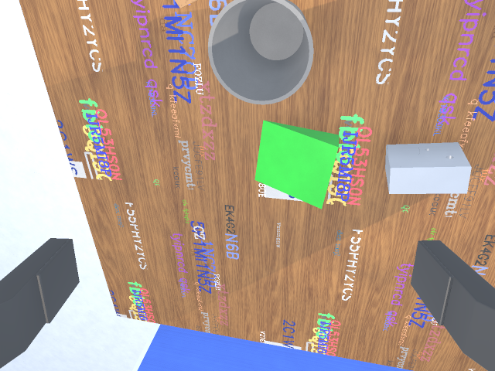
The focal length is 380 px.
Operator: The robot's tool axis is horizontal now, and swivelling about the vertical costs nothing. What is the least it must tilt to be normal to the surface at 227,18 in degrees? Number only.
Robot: 9
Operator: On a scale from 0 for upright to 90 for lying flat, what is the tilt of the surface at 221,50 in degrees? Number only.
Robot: 9
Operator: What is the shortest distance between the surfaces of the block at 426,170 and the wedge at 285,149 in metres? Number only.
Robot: 0.05
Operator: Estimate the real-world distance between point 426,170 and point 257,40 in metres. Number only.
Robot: 0.19
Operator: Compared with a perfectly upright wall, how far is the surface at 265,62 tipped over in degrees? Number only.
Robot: 9
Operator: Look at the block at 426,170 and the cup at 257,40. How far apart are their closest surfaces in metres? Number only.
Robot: 0.11
